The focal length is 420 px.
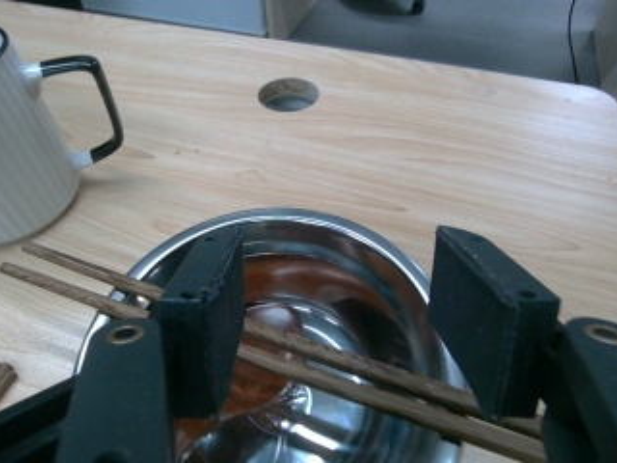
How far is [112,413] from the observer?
0.163 feet

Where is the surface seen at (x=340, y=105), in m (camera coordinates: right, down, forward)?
(0.025, -0.099, 0.329)

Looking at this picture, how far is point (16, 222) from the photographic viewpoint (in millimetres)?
233

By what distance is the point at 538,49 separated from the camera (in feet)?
4.999

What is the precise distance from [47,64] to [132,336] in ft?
0.695

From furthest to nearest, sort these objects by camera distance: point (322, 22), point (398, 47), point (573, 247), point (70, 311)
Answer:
point (322, 22) → point (398, 47) → point (573, 247) → point (70, 311)

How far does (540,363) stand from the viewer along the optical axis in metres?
0.073

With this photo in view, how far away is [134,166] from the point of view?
0.286m

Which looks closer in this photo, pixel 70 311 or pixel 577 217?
pixel 70 311

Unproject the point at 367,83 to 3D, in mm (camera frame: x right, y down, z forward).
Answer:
(49, -122, 347)

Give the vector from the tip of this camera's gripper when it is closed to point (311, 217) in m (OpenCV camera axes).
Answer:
(-0.006, -0.013, 0.074)

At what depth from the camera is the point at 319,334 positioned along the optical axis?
0.193 metres

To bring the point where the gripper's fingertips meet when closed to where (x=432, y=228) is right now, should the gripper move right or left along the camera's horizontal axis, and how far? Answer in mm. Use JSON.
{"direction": "right", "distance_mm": 65}

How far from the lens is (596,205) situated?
0.839 feet

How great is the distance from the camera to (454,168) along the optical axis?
279mm

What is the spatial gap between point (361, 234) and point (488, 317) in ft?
0.343

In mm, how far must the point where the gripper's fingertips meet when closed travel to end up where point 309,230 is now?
75

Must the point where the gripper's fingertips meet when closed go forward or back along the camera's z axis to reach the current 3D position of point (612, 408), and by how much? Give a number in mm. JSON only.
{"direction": "back", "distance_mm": 60}

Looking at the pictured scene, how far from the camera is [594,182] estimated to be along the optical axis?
0.881ft

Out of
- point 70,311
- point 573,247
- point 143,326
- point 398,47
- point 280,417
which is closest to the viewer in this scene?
point 143,326

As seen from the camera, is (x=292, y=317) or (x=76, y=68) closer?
(x=292, y=317)

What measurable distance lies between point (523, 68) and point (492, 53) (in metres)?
0.133

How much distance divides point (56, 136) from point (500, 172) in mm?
275

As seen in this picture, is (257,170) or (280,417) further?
(257,170)

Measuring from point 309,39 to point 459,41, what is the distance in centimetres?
56.7

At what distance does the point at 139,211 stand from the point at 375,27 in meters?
1.648

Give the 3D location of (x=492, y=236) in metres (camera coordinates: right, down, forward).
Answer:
(0.106, 0.003, 0.242)
